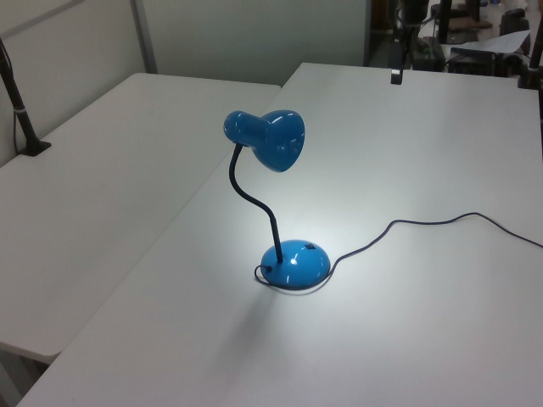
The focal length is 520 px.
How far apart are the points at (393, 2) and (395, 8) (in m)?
0.01
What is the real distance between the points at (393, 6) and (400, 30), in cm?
4.7
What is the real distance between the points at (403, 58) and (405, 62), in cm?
8.7
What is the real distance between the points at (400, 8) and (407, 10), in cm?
1.4
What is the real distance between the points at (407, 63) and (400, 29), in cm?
12.5
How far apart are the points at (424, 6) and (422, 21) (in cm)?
2.8
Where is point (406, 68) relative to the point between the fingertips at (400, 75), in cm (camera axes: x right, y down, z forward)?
1.8, -2.1, 2.1
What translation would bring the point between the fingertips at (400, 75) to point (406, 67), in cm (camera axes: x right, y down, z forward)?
1.7, -2.3, 2.0
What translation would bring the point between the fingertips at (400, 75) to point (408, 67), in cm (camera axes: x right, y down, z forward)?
2.1, -2.2, 1.8
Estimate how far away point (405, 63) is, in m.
1.08
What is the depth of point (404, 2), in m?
0.96
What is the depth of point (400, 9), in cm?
94.8
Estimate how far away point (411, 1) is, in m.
0.94
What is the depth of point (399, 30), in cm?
97.1
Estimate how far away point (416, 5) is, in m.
0.94
